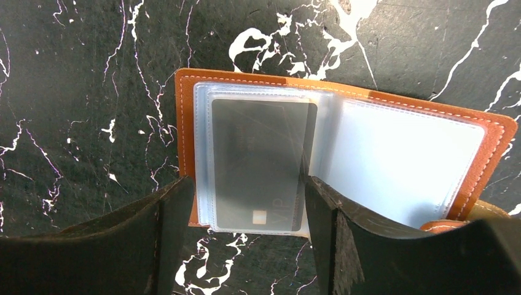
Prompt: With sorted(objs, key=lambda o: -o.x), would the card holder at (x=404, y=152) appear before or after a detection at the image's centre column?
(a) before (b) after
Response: a

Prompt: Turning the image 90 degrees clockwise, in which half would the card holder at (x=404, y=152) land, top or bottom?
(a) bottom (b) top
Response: a

